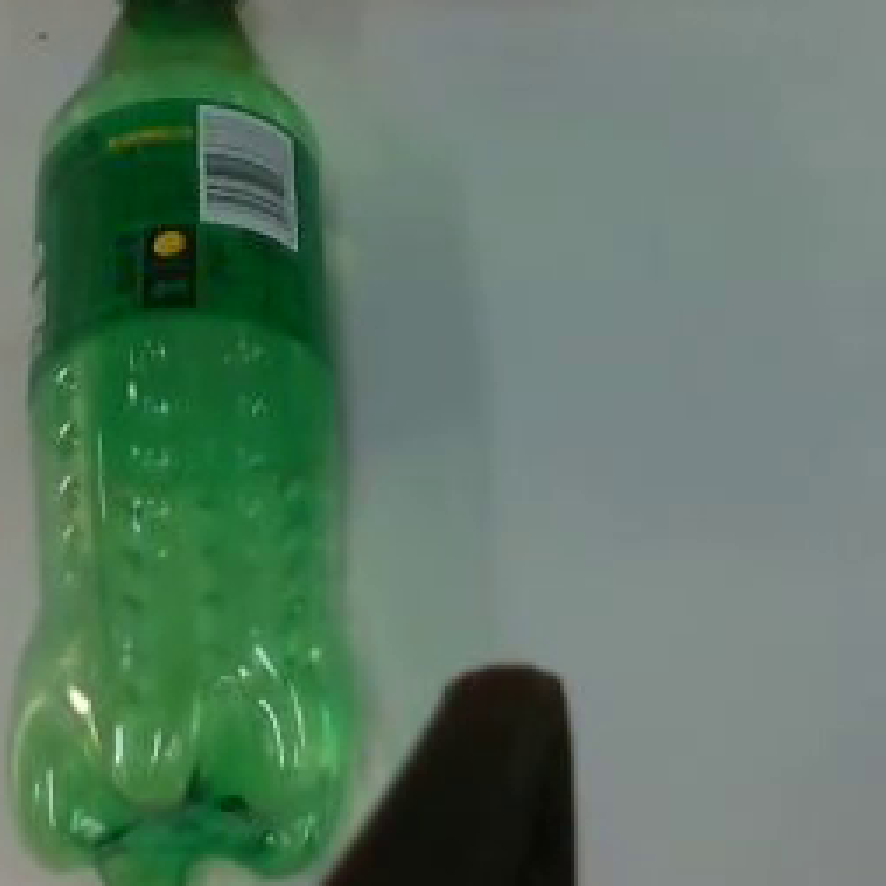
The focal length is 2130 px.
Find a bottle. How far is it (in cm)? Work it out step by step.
Pixel: (183, 737)
Opposite edges: (29, 406), (334, 406)
Span in the image = 334 - 29 = 305 px
Physical span: about 6.0 cm
Distance from the camera = focal length * physical span / span in the image = 2130 * 6.0 / 305 = 41.9 cm
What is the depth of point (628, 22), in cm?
55.8
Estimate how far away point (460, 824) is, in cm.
9.4
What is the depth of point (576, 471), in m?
0.468
